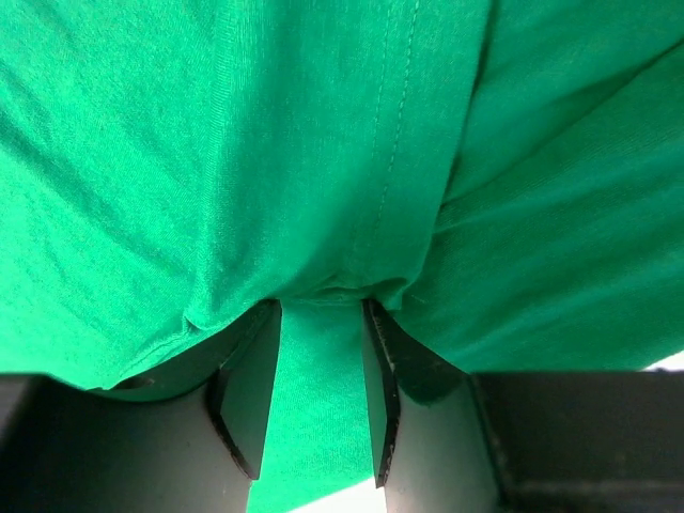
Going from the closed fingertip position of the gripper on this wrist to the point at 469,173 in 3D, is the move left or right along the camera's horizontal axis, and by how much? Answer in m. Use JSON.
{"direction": "right", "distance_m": 0.041}

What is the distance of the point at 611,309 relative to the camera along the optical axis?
0.12 meters

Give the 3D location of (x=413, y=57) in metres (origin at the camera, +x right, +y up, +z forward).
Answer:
(0.018, 0.047, 0.096)

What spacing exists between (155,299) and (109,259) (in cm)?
2.5

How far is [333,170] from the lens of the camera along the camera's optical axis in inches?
4.59

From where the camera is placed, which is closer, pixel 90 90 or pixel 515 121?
pixel 515 121

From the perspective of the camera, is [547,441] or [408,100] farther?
[408,100]

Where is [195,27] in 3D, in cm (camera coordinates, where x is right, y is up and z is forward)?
(-3.7, 6.2, 11.0)

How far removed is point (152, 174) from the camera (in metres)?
0.14

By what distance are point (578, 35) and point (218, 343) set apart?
0.343 feet

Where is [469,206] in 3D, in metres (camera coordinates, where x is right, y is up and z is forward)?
(0.037, 0.015, 0.114)

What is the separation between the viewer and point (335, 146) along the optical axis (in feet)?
0.37

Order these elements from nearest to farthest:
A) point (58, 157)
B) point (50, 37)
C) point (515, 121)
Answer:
1. point (515, 121)
2. point (50, 37)
3. point (58, 157)

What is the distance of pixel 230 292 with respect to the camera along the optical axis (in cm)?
14.6

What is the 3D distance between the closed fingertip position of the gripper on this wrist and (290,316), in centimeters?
1.2

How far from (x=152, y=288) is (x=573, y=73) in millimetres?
163

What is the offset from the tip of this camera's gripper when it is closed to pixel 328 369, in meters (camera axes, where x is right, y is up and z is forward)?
(0.003, -0.027, 0.019)

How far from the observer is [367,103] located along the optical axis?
0.344ft

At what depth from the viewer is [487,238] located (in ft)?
0.39

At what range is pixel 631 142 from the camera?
9.5 centimetres

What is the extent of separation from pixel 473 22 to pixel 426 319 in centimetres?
8.5

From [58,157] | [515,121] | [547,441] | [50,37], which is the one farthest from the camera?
[58,157]

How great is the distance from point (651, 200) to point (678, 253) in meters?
0.02

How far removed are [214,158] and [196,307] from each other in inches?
2.41

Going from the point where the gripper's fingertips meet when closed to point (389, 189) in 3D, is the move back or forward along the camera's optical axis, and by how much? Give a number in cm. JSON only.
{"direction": "back", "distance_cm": 3.4}

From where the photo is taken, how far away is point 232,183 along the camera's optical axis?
0.396 ft

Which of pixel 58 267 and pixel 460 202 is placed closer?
pixel 460 202
